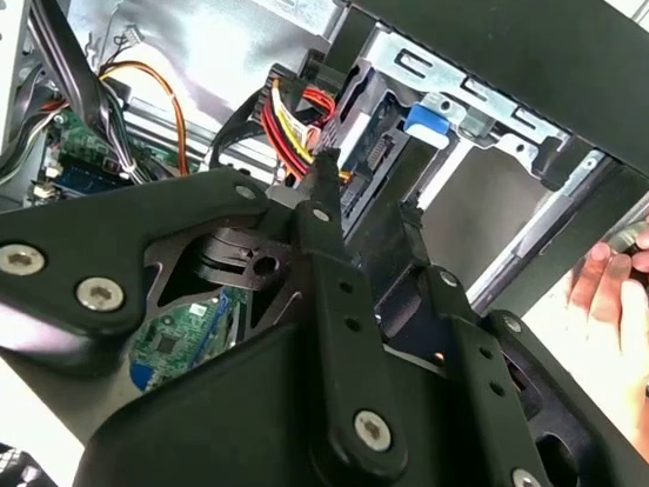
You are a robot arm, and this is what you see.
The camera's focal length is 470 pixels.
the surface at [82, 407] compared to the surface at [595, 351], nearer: the surface at [82, 407]
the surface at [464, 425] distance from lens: 78 mm
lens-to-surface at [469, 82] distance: 151 mm
